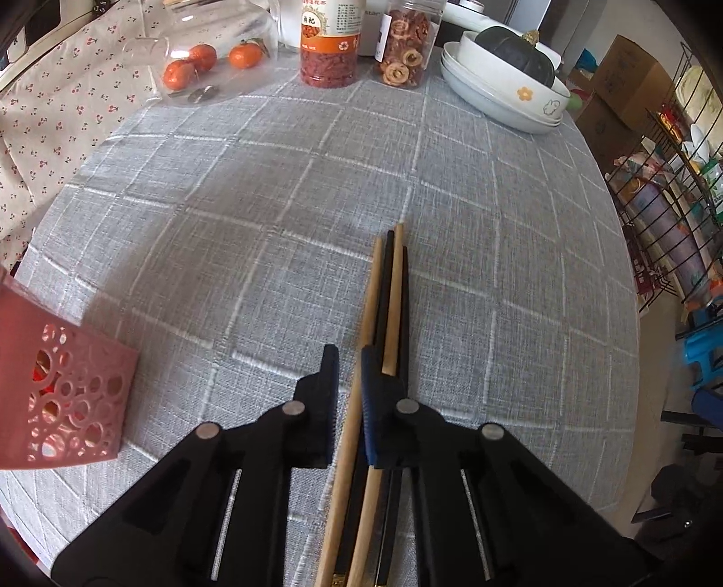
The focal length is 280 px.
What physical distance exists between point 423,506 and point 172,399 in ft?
0.417

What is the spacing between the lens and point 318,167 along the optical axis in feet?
0.583

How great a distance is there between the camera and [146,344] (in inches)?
4.73

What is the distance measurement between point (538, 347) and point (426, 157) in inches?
6.36

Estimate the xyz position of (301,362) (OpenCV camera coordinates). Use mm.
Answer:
(-23, 38, 129)

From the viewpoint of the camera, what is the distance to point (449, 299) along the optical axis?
0.152 m

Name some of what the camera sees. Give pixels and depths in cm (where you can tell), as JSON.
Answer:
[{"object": "glass jar", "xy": [211, 58]}, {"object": "dark squash", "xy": [515, 50]}, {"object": "chopsticks", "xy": [394, 289], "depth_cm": 14.6}, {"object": "pink holder", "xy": [67, 396]}]

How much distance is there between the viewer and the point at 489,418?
0.127m

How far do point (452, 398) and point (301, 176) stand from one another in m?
0.163

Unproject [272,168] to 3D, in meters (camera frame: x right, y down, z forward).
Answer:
(-0.052, -0.079, 0.174)

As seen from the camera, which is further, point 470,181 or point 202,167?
point 470,181

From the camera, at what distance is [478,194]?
18.9 centimetres

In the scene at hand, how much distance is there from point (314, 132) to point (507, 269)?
17.4 centimetres

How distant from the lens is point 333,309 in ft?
0.466

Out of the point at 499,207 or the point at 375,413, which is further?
the point at 499,207

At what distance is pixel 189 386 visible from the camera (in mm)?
117

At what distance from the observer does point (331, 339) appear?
136 millimetres

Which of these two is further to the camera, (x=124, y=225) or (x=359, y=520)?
(x=124, y=225)
